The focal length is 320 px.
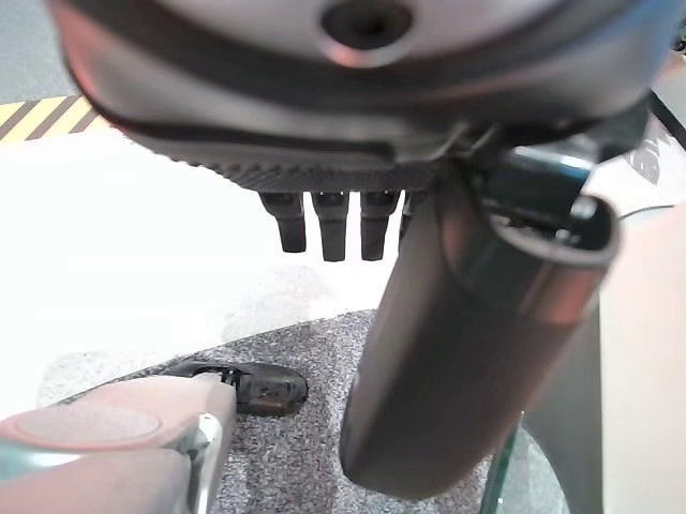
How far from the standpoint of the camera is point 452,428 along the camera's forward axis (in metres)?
0.08

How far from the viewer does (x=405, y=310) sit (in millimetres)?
84

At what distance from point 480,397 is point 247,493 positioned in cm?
50.1

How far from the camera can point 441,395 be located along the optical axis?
81 mm

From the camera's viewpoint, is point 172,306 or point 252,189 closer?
point 252,189

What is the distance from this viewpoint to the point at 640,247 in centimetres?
22.6

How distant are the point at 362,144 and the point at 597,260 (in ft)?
0.16

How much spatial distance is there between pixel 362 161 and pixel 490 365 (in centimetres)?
5.3

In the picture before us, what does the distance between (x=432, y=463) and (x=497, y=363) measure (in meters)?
0.04

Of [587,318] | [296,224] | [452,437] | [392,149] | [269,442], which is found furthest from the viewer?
[269,442]

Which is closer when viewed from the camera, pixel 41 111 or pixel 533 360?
pixel 533 360

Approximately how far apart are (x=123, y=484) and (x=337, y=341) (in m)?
0.41

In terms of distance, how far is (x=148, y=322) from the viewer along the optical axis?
0.49 meters

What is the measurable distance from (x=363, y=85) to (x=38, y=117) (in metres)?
0.77

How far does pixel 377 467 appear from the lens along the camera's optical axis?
100 mm

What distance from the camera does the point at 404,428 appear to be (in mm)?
90

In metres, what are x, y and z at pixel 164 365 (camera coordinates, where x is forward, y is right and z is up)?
(0.474, -0.286, -0.138)

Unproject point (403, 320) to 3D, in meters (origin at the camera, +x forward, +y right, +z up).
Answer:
(0.085, 0.012, -0.013)

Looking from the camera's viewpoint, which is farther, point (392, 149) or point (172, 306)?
point (172, 306)

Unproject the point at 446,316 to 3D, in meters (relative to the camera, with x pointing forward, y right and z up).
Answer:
(0.073, 0.020, -0.010)

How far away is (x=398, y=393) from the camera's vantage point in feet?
0.29

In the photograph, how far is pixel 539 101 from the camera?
52mm

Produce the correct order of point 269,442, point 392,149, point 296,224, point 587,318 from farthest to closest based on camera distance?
point 269,442
point 587,318
point 296,224
point 392,149
